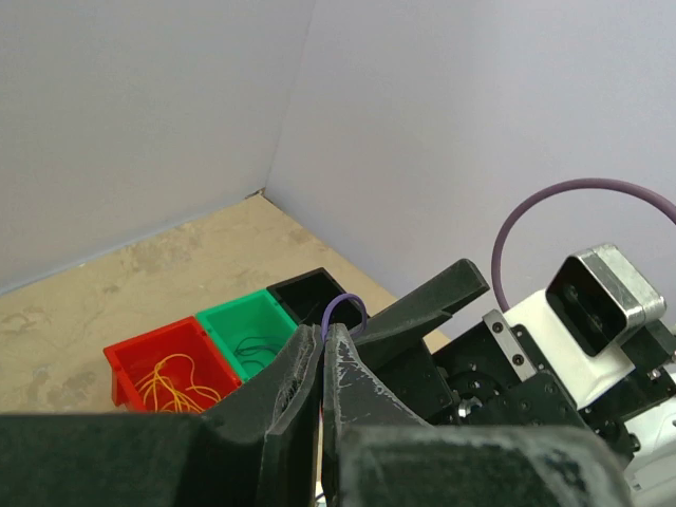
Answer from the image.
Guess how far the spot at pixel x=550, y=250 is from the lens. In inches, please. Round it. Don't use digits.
twenty-nine inches

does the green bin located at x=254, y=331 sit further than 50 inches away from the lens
no

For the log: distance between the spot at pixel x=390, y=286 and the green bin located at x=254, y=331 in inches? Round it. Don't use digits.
thirteen inches

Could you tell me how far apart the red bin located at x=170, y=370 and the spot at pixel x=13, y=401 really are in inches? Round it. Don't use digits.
seven inches

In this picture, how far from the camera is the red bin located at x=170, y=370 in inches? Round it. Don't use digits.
twenty-four inches

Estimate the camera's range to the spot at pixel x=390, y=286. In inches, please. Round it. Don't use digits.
thirty-seven inches

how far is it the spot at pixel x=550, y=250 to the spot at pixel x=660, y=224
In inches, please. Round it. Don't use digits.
six inches

